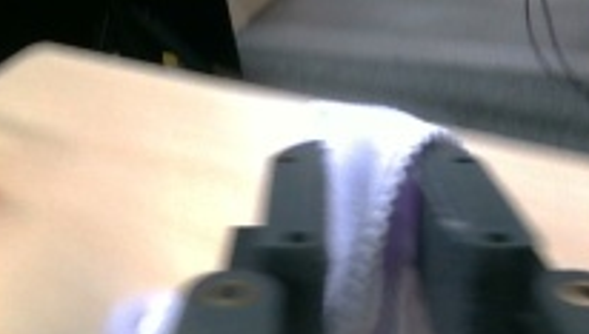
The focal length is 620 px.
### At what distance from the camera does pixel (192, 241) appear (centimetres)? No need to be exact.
42 centimetres.

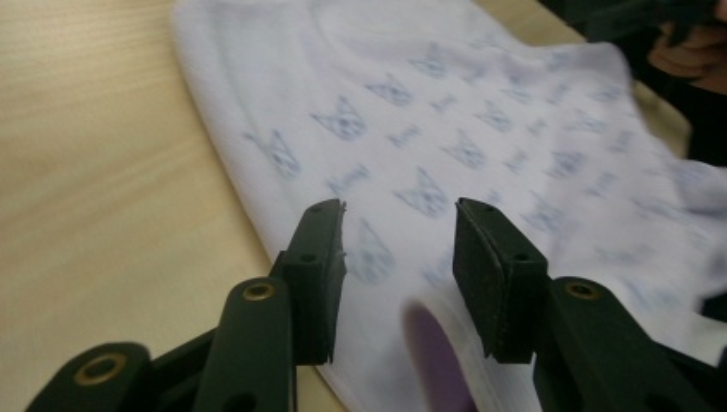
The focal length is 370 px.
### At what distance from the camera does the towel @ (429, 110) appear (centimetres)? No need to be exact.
24 centimetres.

